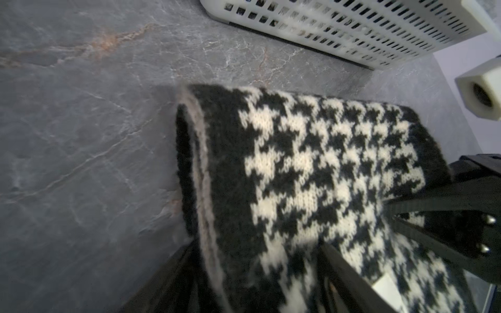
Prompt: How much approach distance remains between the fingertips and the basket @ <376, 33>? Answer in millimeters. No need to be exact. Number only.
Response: 145

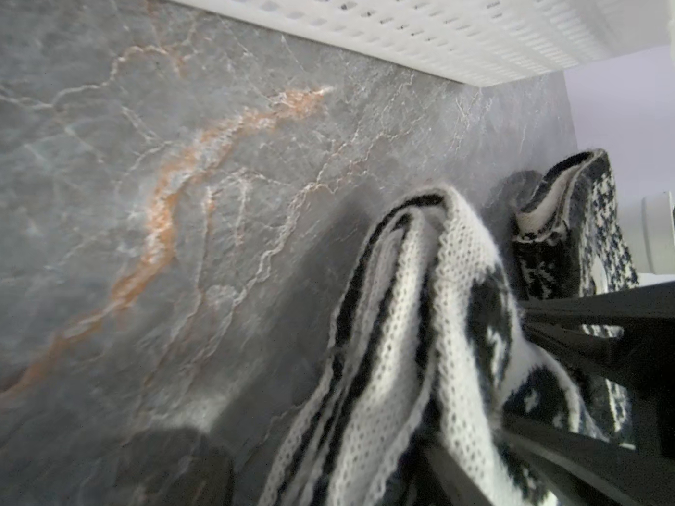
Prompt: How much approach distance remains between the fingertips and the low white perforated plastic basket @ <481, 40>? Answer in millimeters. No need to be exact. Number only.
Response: 132

